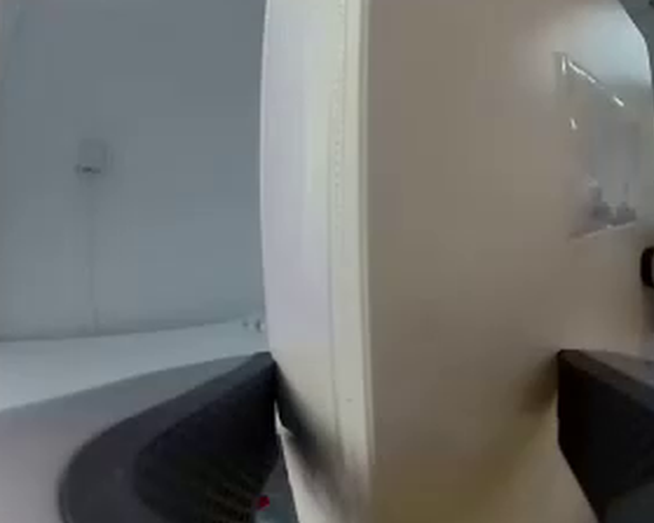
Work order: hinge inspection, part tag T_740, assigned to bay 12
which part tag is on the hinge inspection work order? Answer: The part tag is T_740.
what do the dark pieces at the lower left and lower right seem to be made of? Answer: They seem to be made of black plastic or rubber.
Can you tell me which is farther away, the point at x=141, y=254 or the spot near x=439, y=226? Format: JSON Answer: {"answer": "point at x=141, y=254"}
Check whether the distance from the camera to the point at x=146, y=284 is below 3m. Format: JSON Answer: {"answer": true}
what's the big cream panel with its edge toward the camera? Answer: It looks like a door seen close up from its edge.
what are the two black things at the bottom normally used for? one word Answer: Gripping
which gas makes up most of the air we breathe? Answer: Nitrogen makes up most of the air, at about 78 percent.
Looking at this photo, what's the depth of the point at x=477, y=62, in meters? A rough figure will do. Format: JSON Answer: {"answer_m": 0.06}
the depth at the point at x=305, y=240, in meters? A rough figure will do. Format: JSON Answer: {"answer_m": 0.07}
